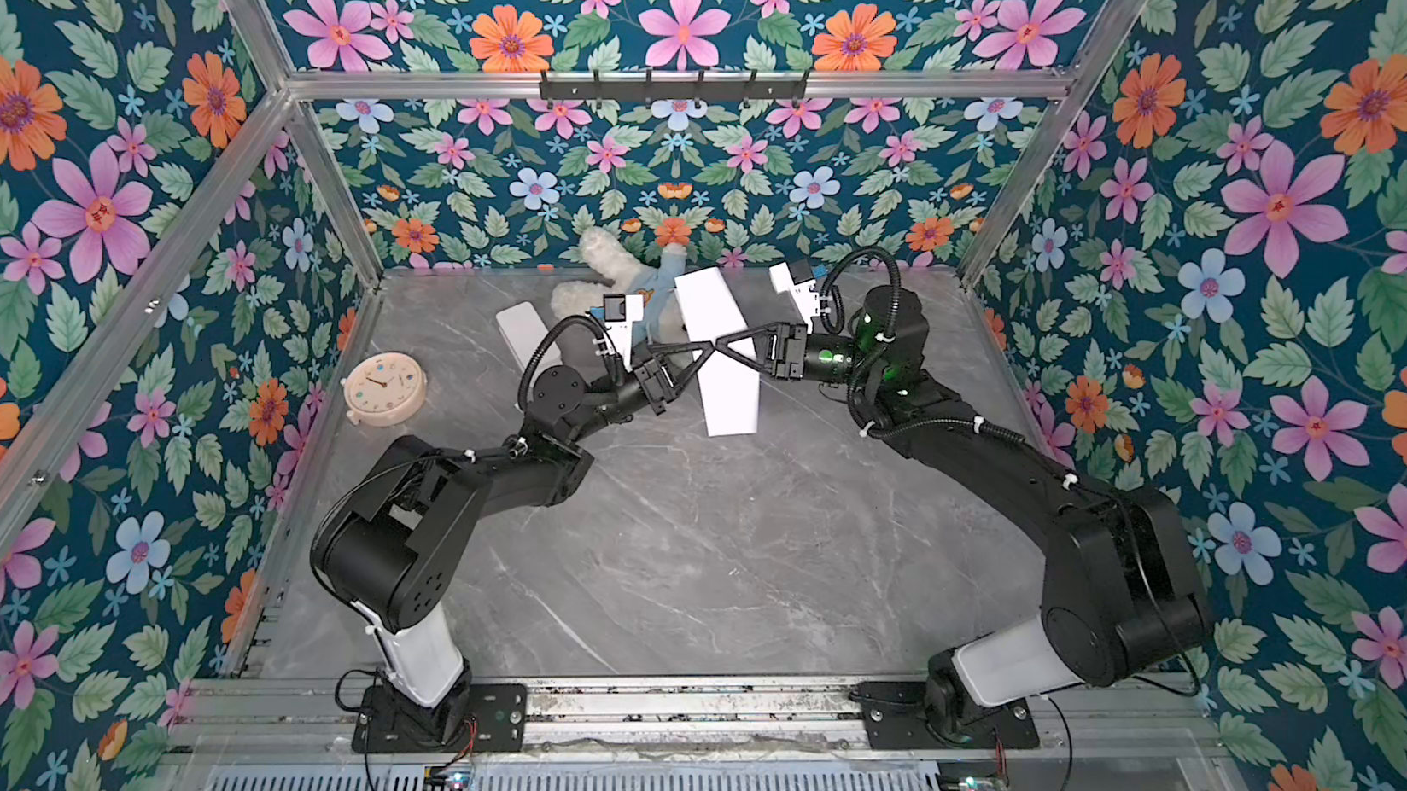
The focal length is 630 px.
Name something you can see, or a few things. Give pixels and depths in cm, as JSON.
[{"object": "black hook rail", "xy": [597, 90], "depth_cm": 93.5}, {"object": "beige round clock", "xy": [382, 388], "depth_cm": 102.3}]
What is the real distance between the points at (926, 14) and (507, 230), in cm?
76.6
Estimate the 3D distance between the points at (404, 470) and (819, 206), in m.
0.898
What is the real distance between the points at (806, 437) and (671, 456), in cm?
22.0
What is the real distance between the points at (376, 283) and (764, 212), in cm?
76.9
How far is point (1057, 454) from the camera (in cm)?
102.8
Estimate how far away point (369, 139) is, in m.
1.036
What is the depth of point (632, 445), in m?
0.991
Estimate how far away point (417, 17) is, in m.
0.879
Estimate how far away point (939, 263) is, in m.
1.260
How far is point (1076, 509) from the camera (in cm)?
46.9
